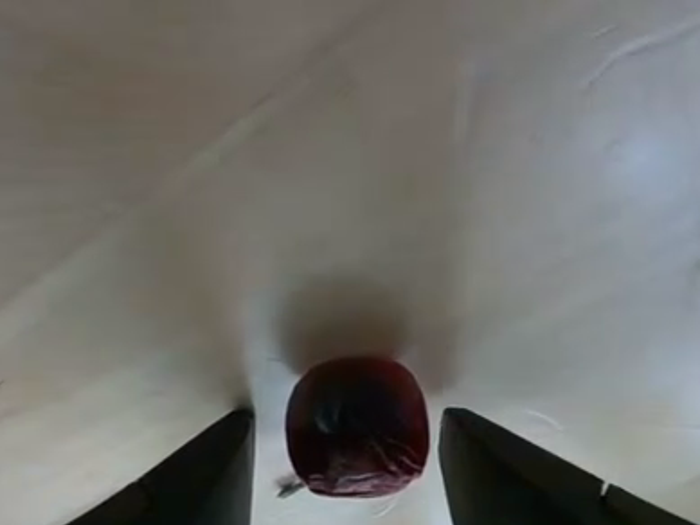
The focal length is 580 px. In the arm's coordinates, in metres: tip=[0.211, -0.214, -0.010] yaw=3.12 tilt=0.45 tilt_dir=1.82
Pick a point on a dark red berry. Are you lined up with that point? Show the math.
Dark red berry: pixel (355, 427)
Going straight down, the gripper lands at: (332, 430)
Gap right in the picture: about 0.001 m
Gap up in the picture: about 0.017 m
Picture right, in the arm's axes = (cos(yaw), sin(yaw)) = (cos(3.12), sin(3.12)) = (-1.000, 0.022)
Picture up, in the arm's axes = (-sin(yaw), cos(yaw)) = (-0.022, -1.000)
Move = gap right * picture right + gap up * picture up = 0.001 * (-1.000, 0.022) + 0.017 * (-0.022, -1.000) = (-0.001, -0.017) m
Target = tip + move = (0.211, -0.214) + (-0.001, -0.017) = (0.210, -0.231) m
Distance to move = sqrt((-0.001)^2 + (-0.017)^2) = 0.017 m
Lined up (within 0.02 m)? 0.017 < 0.02, so yes
